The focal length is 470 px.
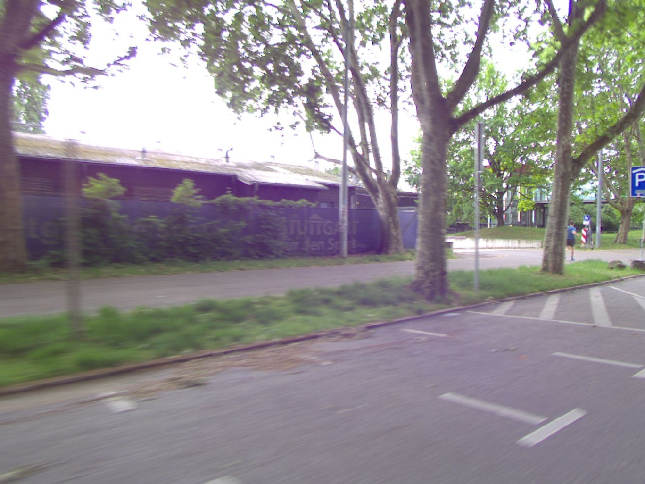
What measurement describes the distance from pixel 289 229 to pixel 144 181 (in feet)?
21.5

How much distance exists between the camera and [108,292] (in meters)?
9.79

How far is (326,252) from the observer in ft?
63.9

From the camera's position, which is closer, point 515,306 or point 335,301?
point 335,301

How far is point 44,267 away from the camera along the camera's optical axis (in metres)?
11.5

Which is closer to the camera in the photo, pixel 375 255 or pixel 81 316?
pixel 81 316

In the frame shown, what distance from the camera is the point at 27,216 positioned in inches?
501

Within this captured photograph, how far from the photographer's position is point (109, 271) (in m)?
12.4

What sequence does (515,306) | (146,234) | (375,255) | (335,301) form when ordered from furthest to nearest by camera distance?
(375,255) → (146,234) → (515,306) → (335,301)

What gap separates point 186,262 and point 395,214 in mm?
9841

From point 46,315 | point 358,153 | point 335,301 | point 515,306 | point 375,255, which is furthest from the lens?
point 358,153

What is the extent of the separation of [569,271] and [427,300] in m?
7.39

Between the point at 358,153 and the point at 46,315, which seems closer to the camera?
the point at 46,315

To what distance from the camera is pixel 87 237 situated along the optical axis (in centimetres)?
1325

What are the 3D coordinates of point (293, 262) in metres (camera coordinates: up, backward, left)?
(-0.64, -15.95, 0.99)

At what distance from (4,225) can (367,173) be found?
13.8 meters

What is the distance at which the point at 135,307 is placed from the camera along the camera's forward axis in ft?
26.6

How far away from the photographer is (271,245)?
17049 millimetres

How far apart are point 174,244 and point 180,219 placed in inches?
32.2

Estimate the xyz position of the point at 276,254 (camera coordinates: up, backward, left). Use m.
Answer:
(-0.42, -17.31, 1.68)

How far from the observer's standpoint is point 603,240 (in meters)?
39.5

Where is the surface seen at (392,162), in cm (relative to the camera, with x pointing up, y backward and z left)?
(341, -2063, -314)

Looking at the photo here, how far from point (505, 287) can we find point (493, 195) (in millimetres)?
30215
